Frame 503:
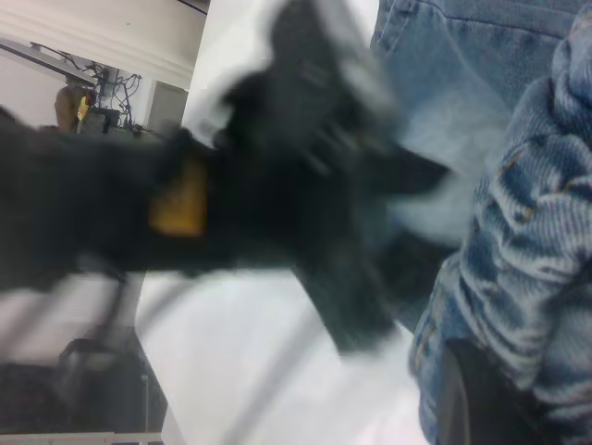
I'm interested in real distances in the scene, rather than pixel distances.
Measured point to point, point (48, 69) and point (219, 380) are 2103 mm apart.
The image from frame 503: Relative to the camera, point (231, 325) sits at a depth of 656 mm.
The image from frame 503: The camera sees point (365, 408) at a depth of 440 mm.
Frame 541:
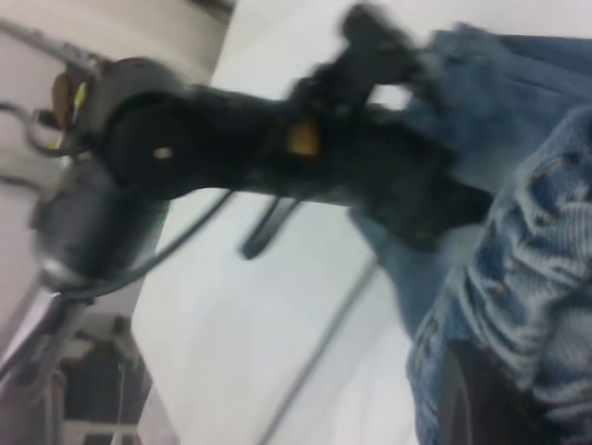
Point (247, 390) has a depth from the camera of 620 mm.
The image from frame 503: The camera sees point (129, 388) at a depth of 2444 mm.
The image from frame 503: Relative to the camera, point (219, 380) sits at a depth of 661 mm.
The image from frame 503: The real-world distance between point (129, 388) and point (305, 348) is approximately 2136 mm.
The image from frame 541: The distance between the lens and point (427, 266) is 401 mm.
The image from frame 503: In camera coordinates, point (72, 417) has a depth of 2243 mm.
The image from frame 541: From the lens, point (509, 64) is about 390 mm away.
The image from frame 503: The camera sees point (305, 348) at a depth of 515 mm.
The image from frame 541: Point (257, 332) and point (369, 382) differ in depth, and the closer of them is point (369, 382).
